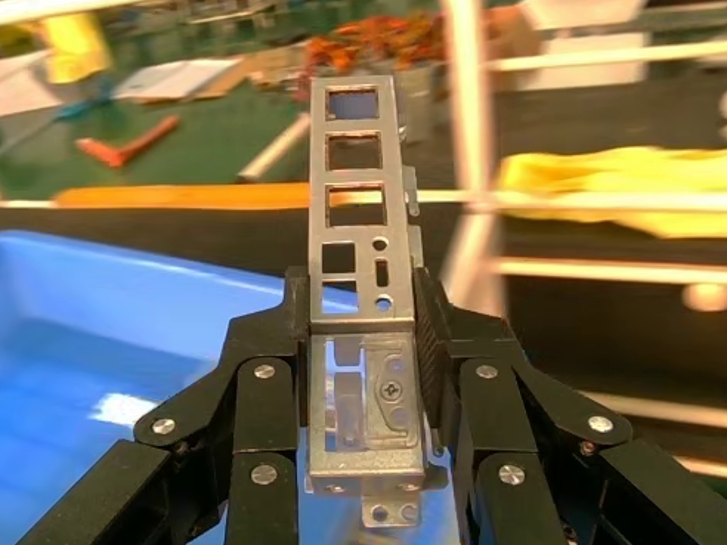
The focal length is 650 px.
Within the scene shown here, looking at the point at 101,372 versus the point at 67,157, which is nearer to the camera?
the point at 101,372

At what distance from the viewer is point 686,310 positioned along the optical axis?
1340 mm

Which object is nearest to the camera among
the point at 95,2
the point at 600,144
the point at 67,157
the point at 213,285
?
the point at 213,285

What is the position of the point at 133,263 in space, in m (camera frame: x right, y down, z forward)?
(-0.151, -0.006, 0.413)

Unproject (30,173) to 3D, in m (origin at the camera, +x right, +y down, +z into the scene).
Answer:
(-2.054, -0.611, 3.843)

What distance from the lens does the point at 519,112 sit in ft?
4.548

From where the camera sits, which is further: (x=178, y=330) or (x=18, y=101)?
(x=18, y=101)

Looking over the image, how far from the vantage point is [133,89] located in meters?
5.047

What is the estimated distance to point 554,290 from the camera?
1.433 m

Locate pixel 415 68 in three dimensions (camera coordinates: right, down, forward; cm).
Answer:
(10.4, -41.5, 132.6)

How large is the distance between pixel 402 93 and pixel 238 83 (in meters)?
4.030

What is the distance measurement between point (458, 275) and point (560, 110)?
959 mm

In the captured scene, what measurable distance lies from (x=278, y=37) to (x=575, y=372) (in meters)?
5.428

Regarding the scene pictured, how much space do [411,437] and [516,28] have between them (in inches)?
69.66

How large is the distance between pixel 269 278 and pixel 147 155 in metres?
3.866

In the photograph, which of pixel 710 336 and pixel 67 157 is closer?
pixel 710 336

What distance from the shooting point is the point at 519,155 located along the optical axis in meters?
1.120

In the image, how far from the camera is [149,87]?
16.640 feet

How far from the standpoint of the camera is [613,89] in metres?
1.428

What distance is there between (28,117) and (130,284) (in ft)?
16.501

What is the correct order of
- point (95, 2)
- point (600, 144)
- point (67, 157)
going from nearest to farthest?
point (95, 2) < point (600, 144) < point (67, 157)

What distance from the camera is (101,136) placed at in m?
4.254

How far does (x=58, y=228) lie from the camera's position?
70.9 cm
